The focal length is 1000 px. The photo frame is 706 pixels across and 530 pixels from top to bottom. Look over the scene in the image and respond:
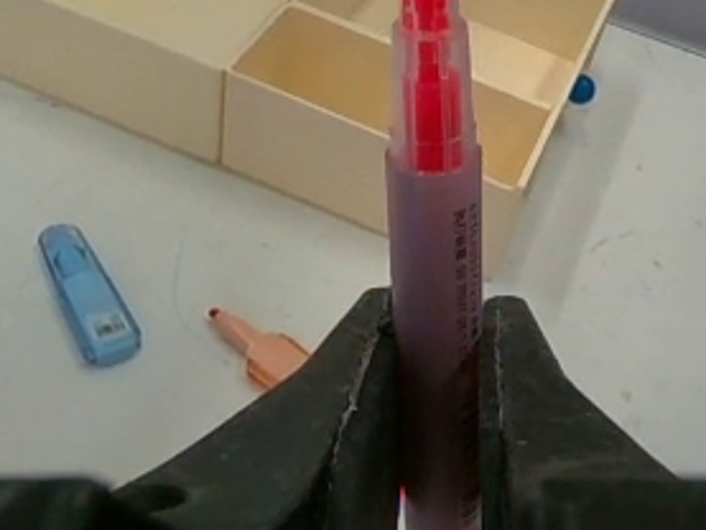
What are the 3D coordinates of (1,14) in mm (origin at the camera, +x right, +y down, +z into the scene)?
(-190, -137, 563)

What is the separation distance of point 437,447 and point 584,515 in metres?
0.10

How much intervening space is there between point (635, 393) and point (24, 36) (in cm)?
38.2

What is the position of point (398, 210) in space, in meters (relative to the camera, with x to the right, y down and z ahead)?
(0.006, -0.006, 0.117)

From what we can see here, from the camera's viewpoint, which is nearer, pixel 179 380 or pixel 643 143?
pixel 179 380

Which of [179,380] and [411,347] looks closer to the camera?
[411,347]

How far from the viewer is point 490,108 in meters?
0.56

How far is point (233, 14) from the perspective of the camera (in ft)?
2.19

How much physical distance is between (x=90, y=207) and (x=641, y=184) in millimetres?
327

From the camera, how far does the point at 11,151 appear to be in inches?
22.19

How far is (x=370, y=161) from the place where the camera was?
522mm

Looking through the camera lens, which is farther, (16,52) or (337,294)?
(16,52)

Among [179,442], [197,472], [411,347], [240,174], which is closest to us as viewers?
[197,472]

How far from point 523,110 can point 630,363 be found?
0.15 meters

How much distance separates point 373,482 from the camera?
0.10m

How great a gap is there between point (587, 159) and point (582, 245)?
0.255ft

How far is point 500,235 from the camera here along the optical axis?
1.736 feet

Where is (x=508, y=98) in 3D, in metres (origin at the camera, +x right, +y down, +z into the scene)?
(0.087, -0.094, 0.553)

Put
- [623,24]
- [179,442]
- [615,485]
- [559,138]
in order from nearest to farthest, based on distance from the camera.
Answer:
[615,485] → [179,442] → [559,138] → [623,24]

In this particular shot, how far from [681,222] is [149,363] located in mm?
325

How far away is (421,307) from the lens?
0.402ft

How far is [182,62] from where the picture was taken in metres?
0.53

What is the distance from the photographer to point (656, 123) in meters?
0.66
